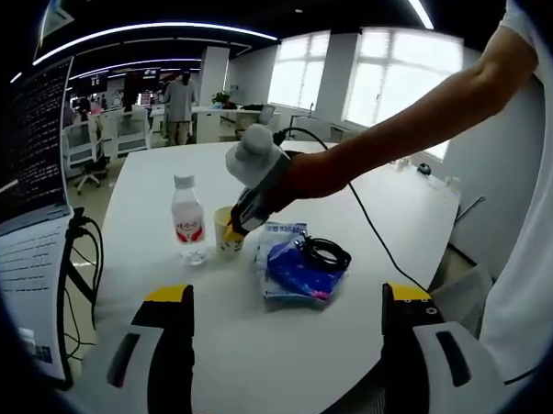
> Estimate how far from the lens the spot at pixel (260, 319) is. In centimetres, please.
The spot at pixel (260, 319) sits about 27.1 centimetres away.
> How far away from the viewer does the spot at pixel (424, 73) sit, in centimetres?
Maybe 148.3 centimetres.
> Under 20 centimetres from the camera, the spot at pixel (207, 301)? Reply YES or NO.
NO.
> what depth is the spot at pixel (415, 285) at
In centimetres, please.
Its depth is about 34.8 centimetres.
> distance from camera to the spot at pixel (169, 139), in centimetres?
Its depth is about 242.1 centimetres.
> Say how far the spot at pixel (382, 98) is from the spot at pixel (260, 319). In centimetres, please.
The distance is about 290.5 centimetres.
